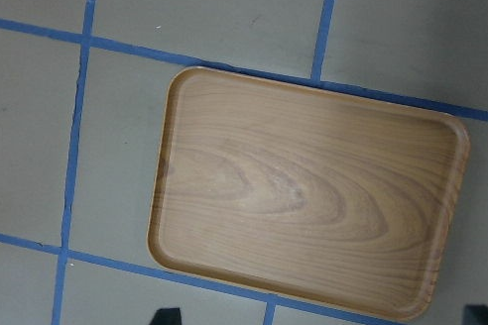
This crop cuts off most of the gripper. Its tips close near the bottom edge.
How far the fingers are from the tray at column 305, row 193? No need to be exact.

The fingertips are 32 centimeters from the tray at column 305, row 193.

